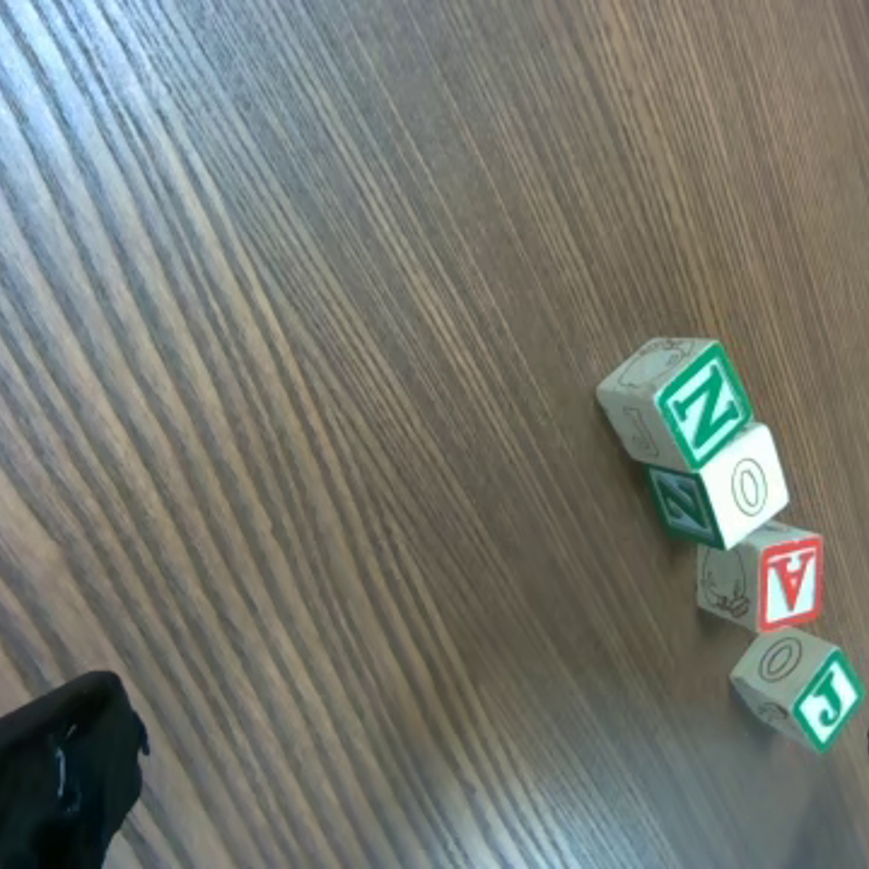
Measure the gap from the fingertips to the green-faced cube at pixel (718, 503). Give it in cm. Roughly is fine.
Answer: ~16 centimeters
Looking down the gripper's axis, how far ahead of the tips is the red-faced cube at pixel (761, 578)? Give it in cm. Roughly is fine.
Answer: ~14 centimeters
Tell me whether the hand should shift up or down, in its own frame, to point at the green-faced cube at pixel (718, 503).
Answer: down
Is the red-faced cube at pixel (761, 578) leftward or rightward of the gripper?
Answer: right
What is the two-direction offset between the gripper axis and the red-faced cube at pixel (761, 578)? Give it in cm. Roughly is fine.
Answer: right 8 centimeters / down 8 centimeters
